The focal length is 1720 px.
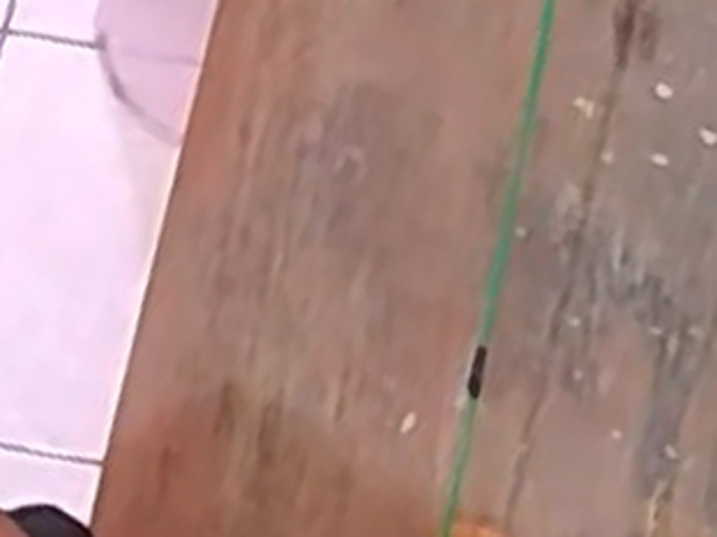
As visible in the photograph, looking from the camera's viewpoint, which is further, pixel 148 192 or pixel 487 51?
pixel 148 192

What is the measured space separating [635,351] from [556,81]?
0.413ft

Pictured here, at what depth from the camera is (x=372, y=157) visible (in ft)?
2.403

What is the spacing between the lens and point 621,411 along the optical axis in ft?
2.252

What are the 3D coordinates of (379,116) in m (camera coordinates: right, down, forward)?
(0.009, -0.065, 0.742)

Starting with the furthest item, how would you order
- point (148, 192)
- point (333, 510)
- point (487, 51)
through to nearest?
point (148, 192) → point (487, 51) → point (333, 510)

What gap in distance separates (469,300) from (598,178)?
82 mm

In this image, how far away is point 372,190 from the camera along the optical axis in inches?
28.56

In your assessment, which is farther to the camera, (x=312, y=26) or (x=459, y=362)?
(x=312, y=26)

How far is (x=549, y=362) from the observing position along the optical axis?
695 millimetres

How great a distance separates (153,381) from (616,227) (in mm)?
203

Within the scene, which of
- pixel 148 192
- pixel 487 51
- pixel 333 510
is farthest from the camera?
pixel 148 192

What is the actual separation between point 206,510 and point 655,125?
255mm

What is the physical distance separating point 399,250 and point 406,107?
69mm

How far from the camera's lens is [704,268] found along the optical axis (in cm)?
71.9

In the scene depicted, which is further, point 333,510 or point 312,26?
point 312,26

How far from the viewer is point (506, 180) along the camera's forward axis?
0.721 metres

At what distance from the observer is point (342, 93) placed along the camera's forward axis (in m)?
0.749

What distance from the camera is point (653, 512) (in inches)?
26.41

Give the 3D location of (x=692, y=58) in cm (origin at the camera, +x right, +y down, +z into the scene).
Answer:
(14.5, -9.1, 75.1)

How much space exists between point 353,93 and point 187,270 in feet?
0.358

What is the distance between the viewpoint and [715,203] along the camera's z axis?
0.727 m

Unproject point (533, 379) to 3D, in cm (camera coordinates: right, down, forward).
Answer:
(7.1, 4.5, 69.3)
